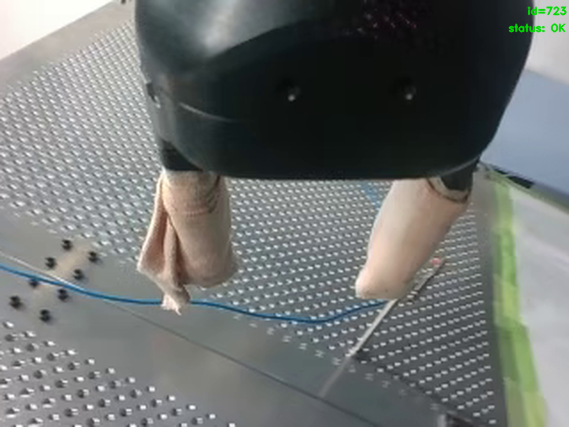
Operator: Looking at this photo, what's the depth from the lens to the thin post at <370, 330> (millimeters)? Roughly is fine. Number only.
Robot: 582
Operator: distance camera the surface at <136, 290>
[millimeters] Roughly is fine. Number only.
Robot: 564
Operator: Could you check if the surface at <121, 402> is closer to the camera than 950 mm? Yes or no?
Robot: yes
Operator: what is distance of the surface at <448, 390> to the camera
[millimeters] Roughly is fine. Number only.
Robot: 622
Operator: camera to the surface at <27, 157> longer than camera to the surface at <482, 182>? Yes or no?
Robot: no
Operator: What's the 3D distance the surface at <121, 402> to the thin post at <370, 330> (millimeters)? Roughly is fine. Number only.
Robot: 265
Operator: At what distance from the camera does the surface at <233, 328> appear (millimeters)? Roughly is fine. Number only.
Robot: 576
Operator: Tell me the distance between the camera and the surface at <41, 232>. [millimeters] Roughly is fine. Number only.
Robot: 576
